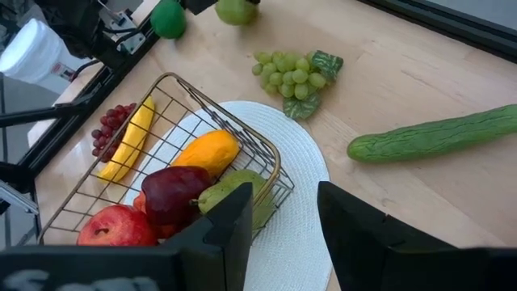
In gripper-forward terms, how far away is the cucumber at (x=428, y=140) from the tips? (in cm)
Something like 14.6 cm.
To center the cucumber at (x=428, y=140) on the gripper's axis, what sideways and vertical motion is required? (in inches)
Move the gripper 6.1 in to the right and 1.1 in down.
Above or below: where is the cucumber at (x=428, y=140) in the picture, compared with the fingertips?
The cucumber at (x=428, y=140) appears above the fingertips in the picture.
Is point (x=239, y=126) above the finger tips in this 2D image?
Yes.
